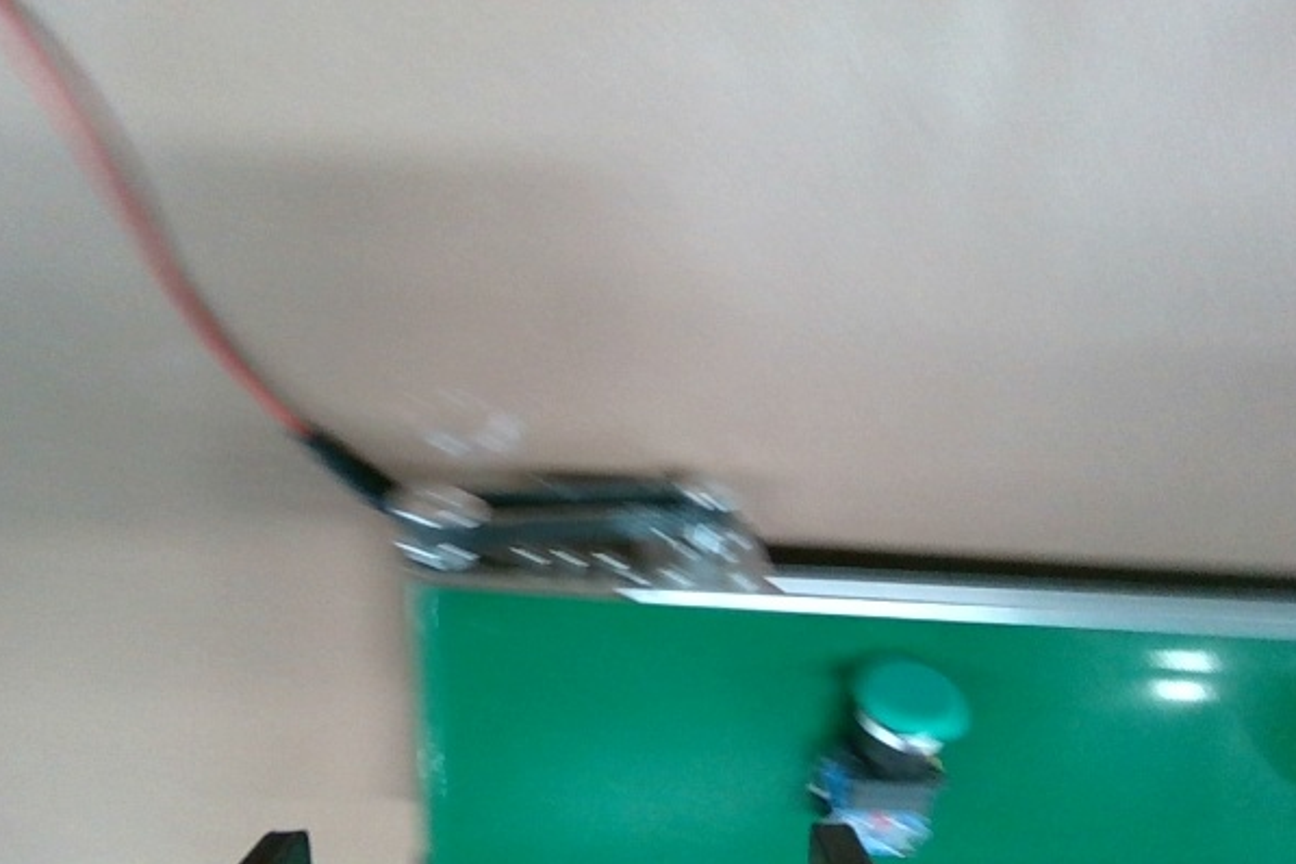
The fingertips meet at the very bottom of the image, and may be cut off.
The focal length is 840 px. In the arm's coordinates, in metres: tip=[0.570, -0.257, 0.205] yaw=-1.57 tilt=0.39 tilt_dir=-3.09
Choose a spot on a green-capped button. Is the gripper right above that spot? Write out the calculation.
Green-capped button: at (908, 697)
Going straight down, the gripper lands at: (581, 447)
Gap right in the image ≈ 0.122 m
Gap up in the image ≈ -0.074 m
Image right, in the arm's axes = (cos(yaw), sin(yaw)) = (cos(-1.57), sin(-1.57)) = (0.001, -1.000)
Image up, in the arm's axes = (-sin(yaw), cos(yaw)) = (1.000, 0.001)
Move = gap right × image right + gap up × image up = 0.122 × (0.001, -1.000) + (-0.074) × (1.000, 0.001) = (-0.074, -0.122) m
Goal = tip + move = (0.570, -0.257) + (-0.074, -0.122) = (0.496, -0.379) m
Distance to move = √((-0.074)² + (-0.122)²) = 0.143 m
Lined up (within 0.02 m)? 0.143 ≥ 0.02, so no
